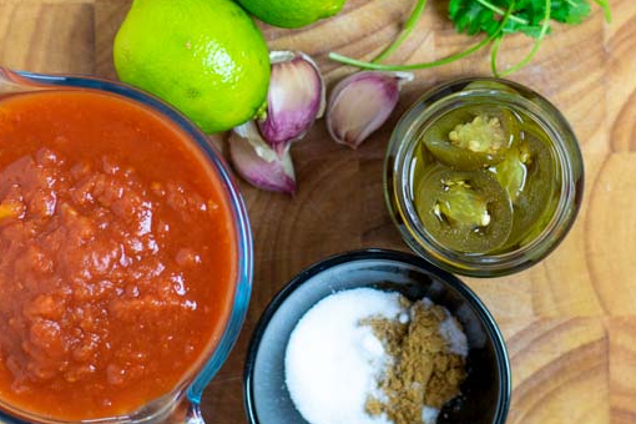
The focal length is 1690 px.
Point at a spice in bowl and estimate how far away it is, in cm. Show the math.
Pixel: (374, 364)
Edges: (284, 372), (465, 356)
Size in pixels = √((465 - 284)² + (372 - 356)²) = 182 px
Actual size ≈ 6.3 cm
Distance = focal length · actual size / size in pixels = 1690 · 6.3 / 182 = 58.5 cm
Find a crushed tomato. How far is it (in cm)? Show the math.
Pixel: (76, 252)
Edges: (23, 94), (127, 412)
Size in pixels = √((127 - 23)² + (412 - 94)²) = 335 px
Actual size ≈ 10.6 cm
Distance = focal length · actual size / size in pixels = 1690 · 10.6 / 335 = 53.5 cm
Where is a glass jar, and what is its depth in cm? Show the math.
Pixel: (541, 210)
Edges: (397, 126), (570, 222)
Size in pixels = √((570 - 397)² + (222 - 126)²) = 198 px
Actual size ≈ 6.7 cm
Distance = focal length · actual size / size in pixels = 1690 · 6.7 / 198 = 57.2 cm
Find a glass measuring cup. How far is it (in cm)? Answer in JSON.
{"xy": [157, 419], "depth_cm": 55.3}
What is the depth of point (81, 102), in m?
0.55
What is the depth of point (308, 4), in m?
0.56
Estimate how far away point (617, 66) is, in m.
0.61
